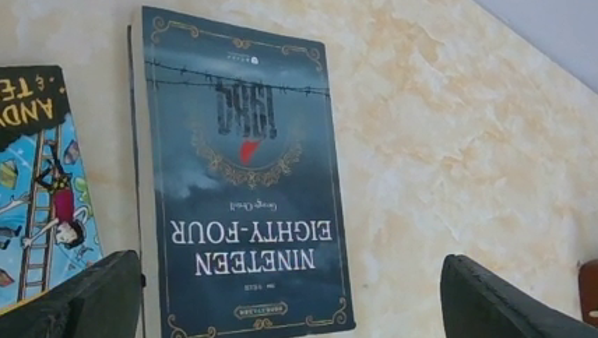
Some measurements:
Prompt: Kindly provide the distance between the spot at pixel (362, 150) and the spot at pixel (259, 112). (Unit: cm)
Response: 10.3 centimetres

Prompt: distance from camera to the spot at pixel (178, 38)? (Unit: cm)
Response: 38.3 centimetres

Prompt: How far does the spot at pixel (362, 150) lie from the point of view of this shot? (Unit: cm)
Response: 47.5 centimetres

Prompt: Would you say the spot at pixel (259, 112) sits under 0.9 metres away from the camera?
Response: yes

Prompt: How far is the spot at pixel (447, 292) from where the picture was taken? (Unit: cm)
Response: 14.1 centimetres

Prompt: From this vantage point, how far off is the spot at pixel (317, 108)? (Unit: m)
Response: 0.441 metres

